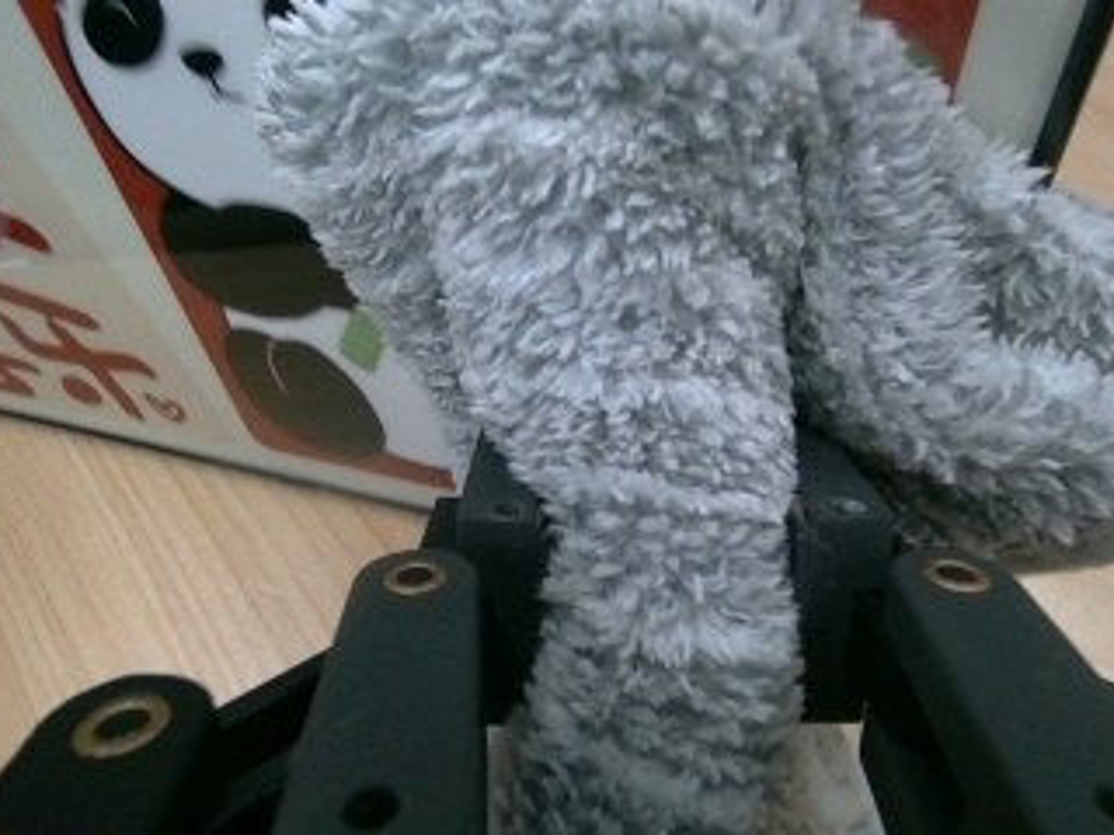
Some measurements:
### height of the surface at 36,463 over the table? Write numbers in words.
zero centimetres

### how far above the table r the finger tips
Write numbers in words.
eight centimetres

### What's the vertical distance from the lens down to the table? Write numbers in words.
eighteen centimetres

